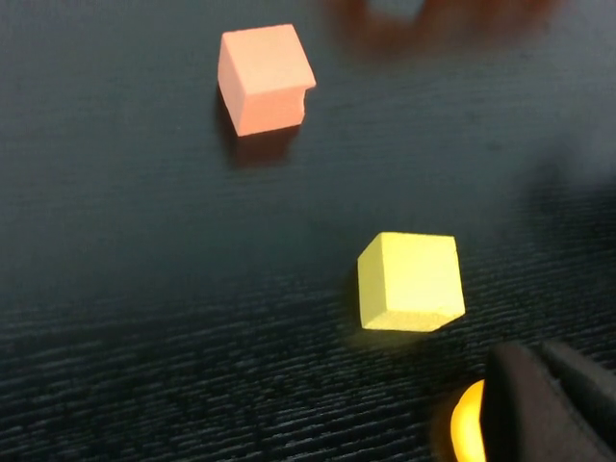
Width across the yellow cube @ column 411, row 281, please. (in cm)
5.0 cm.
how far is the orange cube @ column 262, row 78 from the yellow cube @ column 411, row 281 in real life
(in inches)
4.8 in.
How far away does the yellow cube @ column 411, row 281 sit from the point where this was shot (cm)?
25.7 cm.
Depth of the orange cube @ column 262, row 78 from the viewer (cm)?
28.5 cm.
